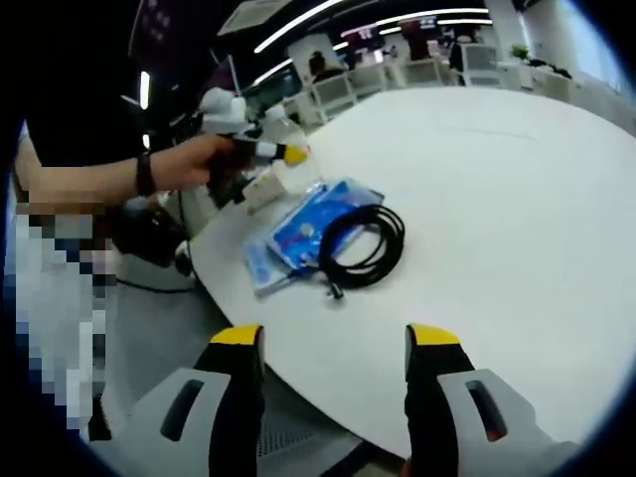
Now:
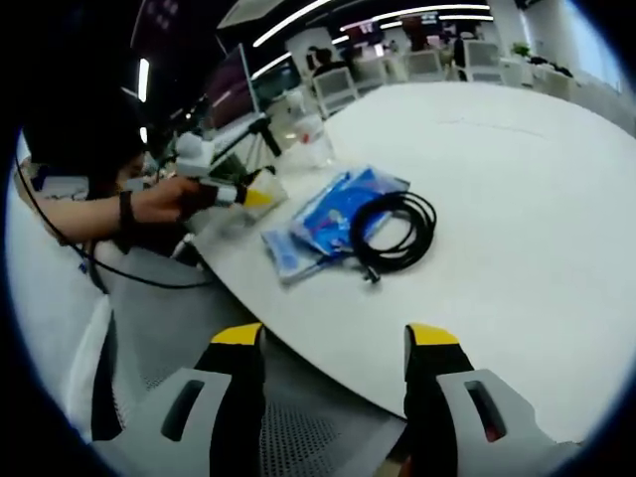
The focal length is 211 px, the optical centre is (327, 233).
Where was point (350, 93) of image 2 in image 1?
[349, 100]
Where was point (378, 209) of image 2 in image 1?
[349, 222]
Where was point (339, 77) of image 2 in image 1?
[338, 83]
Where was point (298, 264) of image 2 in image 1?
[270, 277]
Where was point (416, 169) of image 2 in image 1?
[397, 179]
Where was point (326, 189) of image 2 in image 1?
[303, 201]
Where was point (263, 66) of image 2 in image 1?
[264, 72]
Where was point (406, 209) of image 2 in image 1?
[379, 222]
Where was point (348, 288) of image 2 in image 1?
[313, 303]
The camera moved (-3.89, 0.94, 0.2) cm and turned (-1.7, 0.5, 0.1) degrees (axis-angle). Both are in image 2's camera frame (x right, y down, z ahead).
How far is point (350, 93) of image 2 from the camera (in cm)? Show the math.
Same point in image 1: (349, 100)
Lens distortion: too large to triangulate
Estimated depth ≈ 211.7 cm
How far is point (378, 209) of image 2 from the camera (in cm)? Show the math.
Same point in image 1: (349, 222)
Lens distortion: small
Without the rotation = (349, 222) rotated by (1.7, -0.5, -0.1) degrees = (347, 216)
Shift in x = 347 − 378 = -31 px
Pixels from centre = 347 − 327 = 20 px
Depth = (focal length × move right − pixels from centre × move ahead) ÷ shift = (211 × (-3.89) − 20 × 0.2) ÷ (-31) = (-820.79 − 4) ÷ (-31) = -824.79 ÷ (-31) = 26.6 cm
